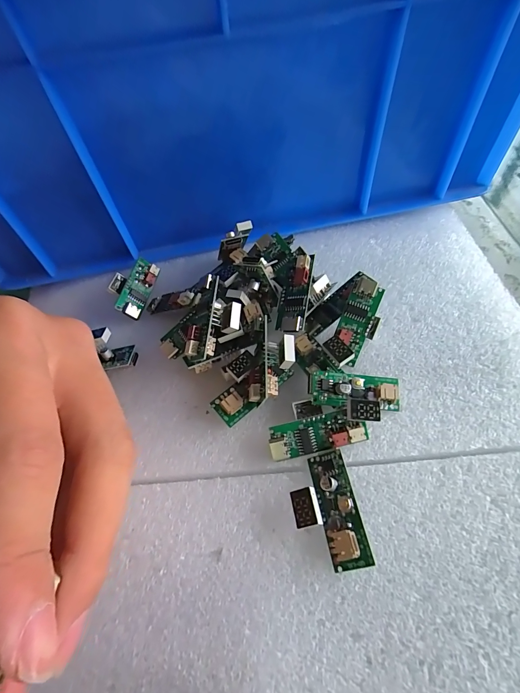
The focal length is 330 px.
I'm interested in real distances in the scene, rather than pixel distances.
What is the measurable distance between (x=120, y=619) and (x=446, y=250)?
0.751 feet

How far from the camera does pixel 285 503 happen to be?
0.124m

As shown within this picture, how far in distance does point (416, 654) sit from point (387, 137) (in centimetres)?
25.0

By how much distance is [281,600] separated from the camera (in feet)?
0.355

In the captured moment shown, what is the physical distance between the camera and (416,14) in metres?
0.140

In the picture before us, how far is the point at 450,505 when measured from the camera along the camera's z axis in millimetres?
119

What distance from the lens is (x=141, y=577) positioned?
0.114 meters

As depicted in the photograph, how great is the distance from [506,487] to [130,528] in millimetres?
139

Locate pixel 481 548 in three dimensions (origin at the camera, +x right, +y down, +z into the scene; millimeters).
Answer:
(75, 68, 111)

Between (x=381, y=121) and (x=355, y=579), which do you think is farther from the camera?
(x=381, y=121)

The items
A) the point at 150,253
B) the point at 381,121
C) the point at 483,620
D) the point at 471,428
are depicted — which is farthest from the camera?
the point at 150,253

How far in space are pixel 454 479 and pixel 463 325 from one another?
0.252 feet

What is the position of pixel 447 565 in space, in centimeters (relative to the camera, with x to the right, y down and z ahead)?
(6.2, 7.3, 11.0)

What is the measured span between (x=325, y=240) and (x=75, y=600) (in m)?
0.199

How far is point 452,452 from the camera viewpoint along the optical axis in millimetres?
129

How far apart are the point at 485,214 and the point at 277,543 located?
0.916ft

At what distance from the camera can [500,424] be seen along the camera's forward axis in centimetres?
13.3

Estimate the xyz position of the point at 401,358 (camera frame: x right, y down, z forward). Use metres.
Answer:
(0.067, 0.006, 0.156)

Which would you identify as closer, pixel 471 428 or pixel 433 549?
pixel 433 549

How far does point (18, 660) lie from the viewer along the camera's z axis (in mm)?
66

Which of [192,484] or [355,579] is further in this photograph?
[192,484]

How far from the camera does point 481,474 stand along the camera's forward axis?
123 millimetres

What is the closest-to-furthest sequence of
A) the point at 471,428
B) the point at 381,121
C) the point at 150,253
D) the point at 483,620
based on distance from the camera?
the point at 483,620
the point at 471,428
the point at 381,121
the point at 150,253
